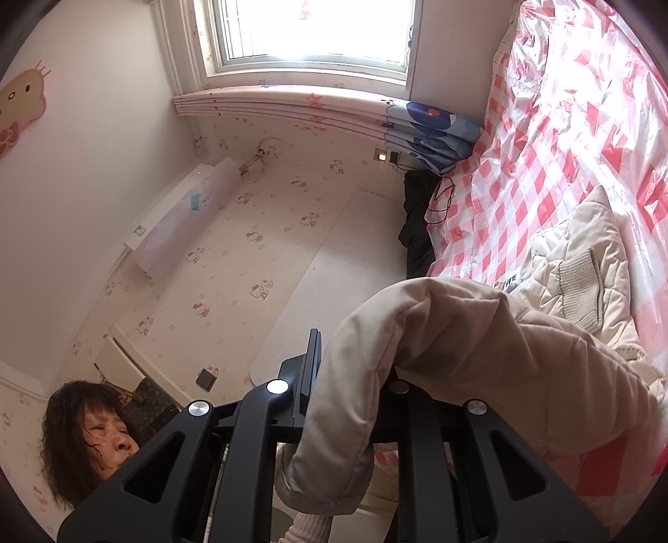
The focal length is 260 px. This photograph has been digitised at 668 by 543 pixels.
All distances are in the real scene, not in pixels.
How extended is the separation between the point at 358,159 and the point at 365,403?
1621 millimetres

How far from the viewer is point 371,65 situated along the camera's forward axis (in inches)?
42.15

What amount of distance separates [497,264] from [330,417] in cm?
70.3

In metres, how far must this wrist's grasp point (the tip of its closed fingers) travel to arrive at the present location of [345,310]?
1.117

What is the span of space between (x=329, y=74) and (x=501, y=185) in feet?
3.451

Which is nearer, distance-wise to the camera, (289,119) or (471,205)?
(471,205)

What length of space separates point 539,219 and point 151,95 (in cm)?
226.1

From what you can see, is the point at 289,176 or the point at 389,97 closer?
the point at 389,97

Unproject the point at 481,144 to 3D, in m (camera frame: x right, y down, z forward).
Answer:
(0.636, -0.542, 0.861)

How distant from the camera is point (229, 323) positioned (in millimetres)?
1210

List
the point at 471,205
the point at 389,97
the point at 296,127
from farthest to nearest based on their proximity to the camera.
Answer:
1. the point at 296,127
2. the point at 389,97
3. the point at 471,205

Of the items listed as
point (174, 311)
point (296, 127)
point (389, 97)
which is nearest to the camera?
point (389, 97)

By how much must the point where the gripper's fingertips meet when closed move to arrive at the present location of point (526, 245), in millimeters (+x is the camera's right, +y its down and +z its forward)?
(412, -92, 301)

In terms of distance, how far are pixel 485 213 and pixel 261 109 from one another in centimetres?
133.6

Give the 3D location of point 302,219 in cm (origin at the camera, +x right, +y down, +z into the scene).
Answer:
(-18.1, -32.8, 156.8)

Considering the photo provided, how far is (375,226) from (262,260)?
0.689 m

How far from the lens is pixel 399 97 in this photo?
3.420 feet

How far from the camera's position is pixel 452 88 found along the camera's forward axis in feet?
2.788

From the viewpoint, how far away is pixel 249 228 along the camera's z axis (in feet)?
5.047

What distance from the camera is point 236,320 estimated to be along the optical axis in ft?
4.003

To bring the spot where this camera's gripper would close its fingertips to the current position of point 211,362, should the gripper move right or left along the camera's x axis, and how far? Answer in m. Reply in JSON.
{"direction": "left", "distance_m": 0.583}

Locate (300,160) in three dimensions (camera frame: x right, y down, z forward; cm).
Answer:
(-22.3, -79.4, 170.3)

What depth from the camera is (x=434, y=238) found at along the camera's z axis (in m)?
1.088

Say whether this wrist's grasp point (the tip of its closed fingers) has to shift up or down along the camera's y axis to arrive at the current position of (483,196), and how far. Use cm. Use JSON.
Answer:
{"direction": "up", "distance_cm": 30.6}

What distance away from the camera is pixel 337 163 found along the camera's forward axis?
1598mm

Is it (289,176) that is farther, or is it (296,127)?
(289,176)

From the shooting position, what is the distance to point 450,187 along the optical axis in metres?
1.026
